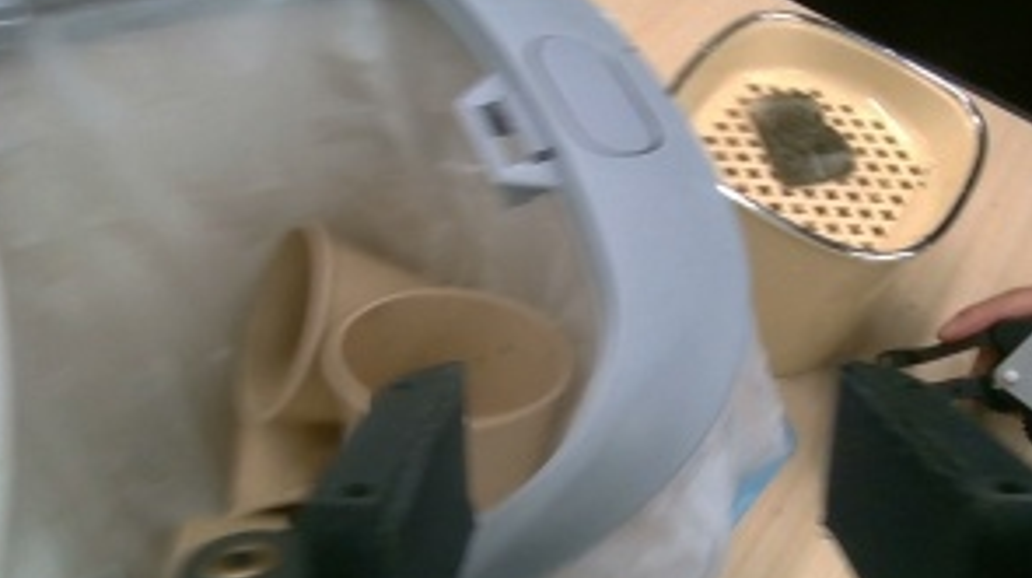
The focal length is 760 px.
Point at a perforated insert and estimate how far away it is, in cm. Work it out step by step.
Location: (851, 208)
Endpoints: (712, 102), (910, 201)
Size in pixels = sqrt((910 - 712)^2 + (201 - 102)^2) = 221 px
Real size ≈ 11.1 cm
Distance from the camera = focal length * real size / size in pixels = 760 * 11.1 / 221 = 38.2 cm
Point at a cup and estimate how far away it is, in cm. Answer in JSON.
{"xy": [435, 327], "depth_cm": 26.1}
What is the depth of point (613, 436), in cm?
13.5
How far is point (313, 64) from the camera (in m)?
0.226
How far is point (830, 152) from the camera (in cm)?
37.3
